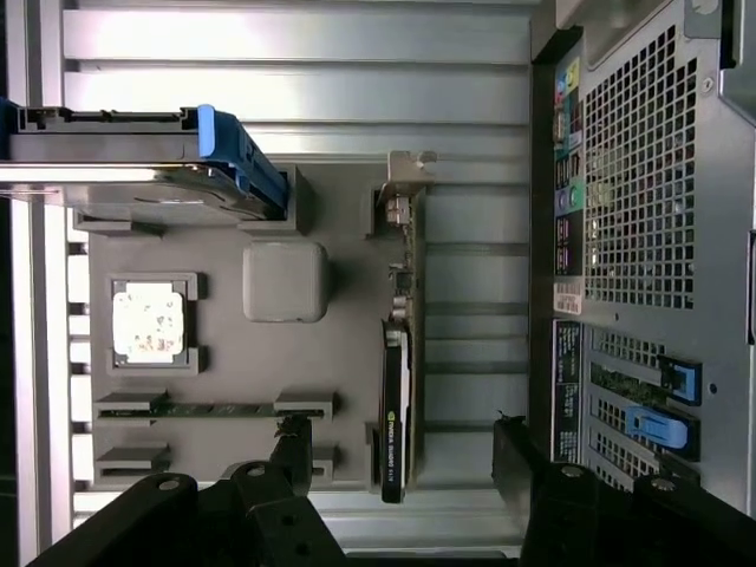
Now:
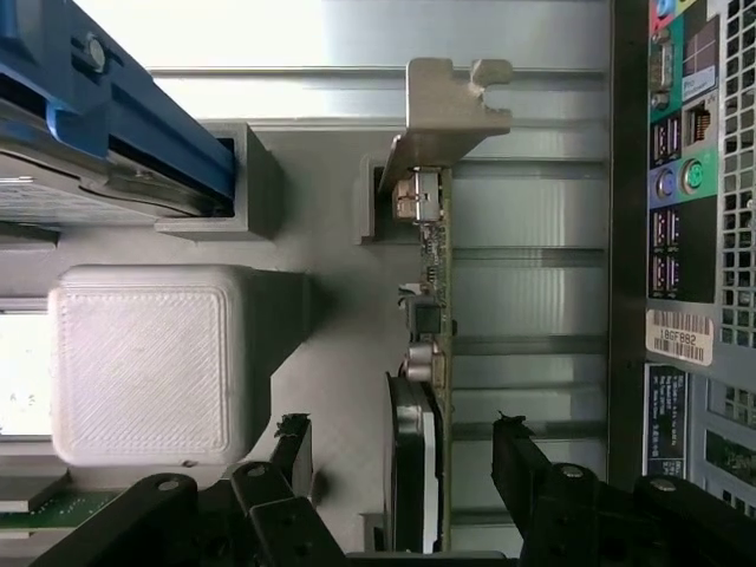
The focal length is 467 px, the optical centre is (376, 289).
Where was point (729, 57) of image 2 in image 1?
[587, 127]
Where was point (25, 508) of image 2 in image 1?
[147, 407]
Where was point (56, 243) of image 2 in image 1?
[161, 237]
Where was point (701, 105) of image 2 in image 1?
[576, 153]
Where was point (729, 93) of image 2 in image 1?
[587, 148]
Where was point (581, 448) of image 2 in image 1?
[514, 380]
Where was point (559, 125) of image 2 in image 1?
[497, 159]
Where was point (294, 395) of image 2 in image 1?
[319, 341]
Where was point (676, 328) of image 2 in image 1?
[566, 293]
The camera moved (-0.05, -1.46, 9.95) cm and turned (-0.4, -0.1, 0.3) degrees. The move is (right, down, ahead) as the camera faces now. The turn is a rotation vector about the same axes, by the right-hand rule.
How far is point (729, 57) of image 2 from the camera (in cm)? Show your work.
In image 1: (587, 127)
Lens distortion: small
Corrected for the turn = (587, 127) rotated by (0.4, 0.1, -0.3) degrees = (588, 122)
Shift in x = 588 - 729 = -141 px
Pixels from centre = 588 - 376 = 212 px
Depth = (focal length * move right - pixels from centre * move ahead) / shift = (467 * (-0.05) - 212 * 9.95) / (-141) = (-23.35 - 2109.4) / (-141) = -2132.75 / (-141) = 15.1 cm
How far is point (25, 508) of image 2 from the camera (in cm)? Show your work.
In image 1: (147, 407)
Lens distortion: small
Corrected for the turn = (147, 407) rotated by (0.4, 0.1, -0.3) degrees = (149, 405)
Shift in x = 149 - 25 = 124 px
Pixels from centre = 149 - 376 = -227 px
Depth = (focal length * move right - pixels from centre * move ahead) / shift = (467 * (-0.05) - (-227) * 9.95) / 124 = (-23.35 - (-2258.65)) / 124 = 2235.3 / 124 = 18.0 cm
